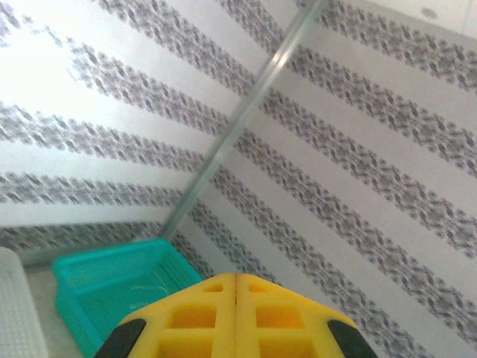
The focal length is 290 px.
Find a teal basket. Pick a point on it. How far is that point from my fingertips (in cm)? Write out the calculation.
Where the fingertips would meet: pixel (236, 288), depth ≈ 9.4 cm
Teal basket: pixel (105, 283), depth ≈ 73.3 cm
Ahead = object depth − fingertip depth = 73.3 − 9.4 = 63.9 cm
Right of the fingertips ≈ -32.3 cm
Down from the fingertips ≈ 22.3 cm
Distance = √(ahead² + right² + down²) = √(63.9² + (-32.3)² + 22.3²) = 75.0 cm
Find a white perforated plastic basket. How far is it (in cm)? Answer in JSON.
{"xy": [22, 341], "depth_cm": 45.8}
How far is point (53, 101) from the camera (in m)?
0.503
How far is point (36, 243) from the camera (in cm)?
66.5
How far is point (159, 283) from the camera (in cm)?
84.3
